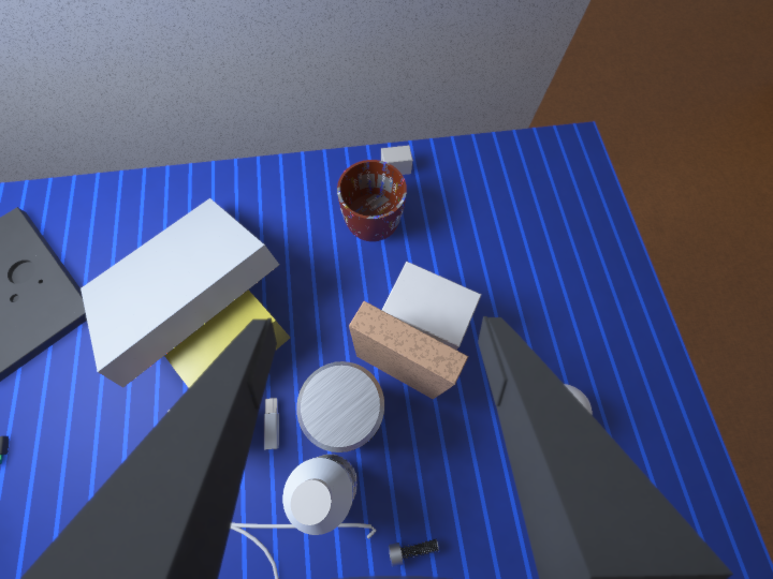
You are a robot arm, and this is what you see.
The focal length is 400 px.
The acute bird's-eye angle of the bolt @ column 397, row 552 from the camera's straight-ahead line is 76°.
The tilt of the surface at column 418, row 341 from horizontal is 0°.
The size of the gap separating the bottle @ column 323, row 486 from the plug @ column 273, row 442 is 3.6 centimeters.
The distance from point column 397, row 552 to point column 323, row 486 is 13.9 centimeters.
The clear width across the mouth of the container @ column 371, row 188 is 7.3 centimeters.
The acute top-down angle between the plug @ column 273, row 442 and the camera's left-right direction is 85°.
